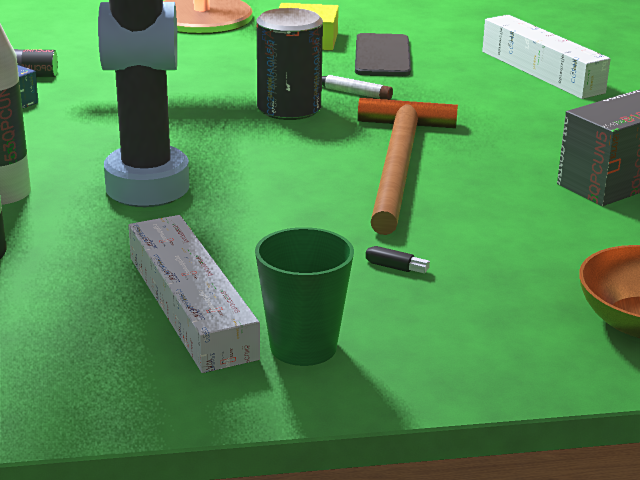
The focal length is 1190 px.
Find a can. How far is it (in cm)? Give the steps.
Position in the image: (289, 63)
Opposite edges: (289, 8), (289, 119)
Apparent size = 119 − 8 = 111 px
Real size ≈ 12.4 cm
Distance = focal length × real size ÷ apparent size = 1190 × 12.4 ÷ 111 = 132.9 cm
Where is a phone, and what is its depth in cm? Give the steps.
Position in the image: (382, 55)
Opposite edges: (356, 55), (409, 55)
Apparent size = 409 − 356 = 53 px
Real size ≈ 6.8 cm
Distance = focal length × real size ÷ apparent size = 1190 × 6.8 ÷ 53 = 152.7 cm
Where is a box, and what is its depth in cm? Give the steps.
Position in the image: (546, 56)
Opposite edges: (536, 77), (554, 34)
Apparent size = √((554 − 536)² + (77 − 34)²) = 47 px
Real size ≈ 5.9 cm
Distance = focal length × real size ÷ apparent size = 1190 × 5.9 ÷ 47 = 149.4 cm
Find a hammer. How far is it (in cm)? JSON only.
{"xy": [399, 149], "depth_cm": 121.5}
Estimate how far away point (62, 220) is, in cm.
112.0
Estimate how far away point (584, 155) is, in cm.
116.4
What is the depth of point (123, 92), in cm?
111.1
